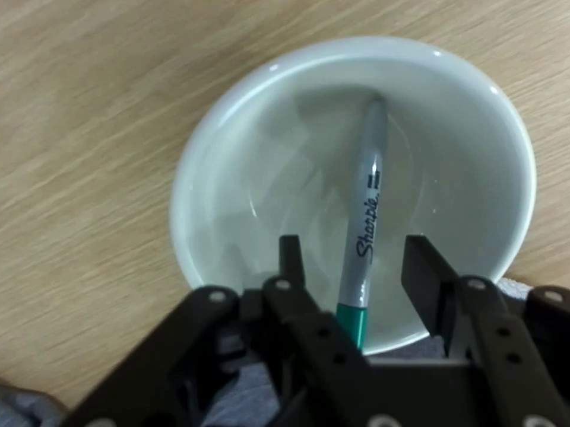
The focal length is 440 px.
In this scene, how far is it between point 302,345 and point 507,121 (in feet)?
0.337

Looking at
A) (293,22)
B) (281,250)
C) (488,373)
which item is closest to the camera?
(488,373)

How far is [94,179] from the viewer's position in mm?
207

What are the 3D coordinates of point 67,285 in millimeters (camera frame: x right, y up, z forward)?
(-120, -40, 236)

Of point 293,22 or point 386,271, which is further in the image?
point 386,271

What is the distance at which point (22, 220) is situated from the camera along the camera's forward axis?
21.5 centimetres

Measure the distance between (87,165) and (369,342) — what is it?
15.1cm

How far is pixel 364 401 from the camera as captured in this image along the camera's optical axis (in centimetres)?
7.4

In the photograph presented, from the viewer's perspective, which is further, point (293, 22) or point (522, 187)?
point (293, 22)

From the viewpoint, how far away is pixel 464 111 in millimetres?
153

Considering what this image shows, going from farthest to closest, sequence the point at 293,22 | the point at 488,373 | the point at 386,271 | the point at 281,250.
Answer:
the point at 386,271 → the point at 293,22 → the point at 281,250 → the point at 488,373

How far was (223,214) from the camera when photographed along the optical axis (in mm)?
179

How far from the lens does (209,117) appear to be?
0.135 m

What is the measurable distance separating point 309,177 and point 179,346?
127mm

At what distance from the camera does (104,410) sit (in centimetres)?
7.9

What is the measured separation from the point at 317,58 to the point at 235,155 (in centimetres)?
6.5

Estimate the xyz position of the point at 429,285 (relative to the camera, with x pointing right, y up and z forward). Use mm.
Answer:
(46, -23, 142)

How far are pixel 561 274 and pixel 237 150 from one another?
20.1cm

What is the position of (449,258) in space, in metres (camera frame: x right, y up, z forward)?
(0.070, -0.019, 0.187)

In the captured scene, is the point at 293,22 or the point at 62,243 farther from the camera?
the point at 62,243

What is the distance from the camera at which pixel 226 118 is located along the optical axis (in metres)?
0.134

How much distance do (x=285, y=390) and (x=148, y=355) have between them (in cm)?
3.5

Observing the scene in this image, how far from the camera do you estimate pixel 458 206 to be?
7.33 inches
